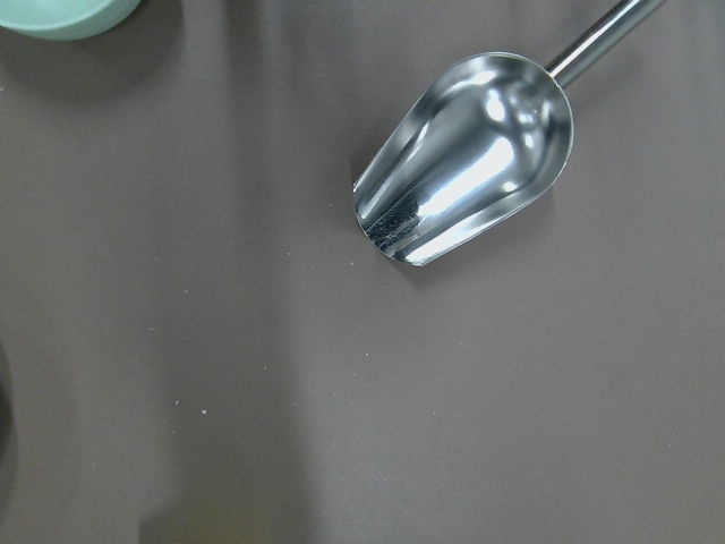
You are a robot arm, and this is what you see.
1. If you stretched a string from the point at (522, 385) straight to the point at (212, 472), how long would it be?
About 0.219 m
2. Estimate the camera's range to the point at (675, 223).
About 0.358 m
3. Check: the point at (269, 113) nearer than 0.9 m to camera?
Yes
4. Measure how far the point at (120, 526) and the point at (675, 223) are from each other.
About 0.431 m
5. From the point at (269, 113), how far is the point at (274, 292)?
About 0.123 m
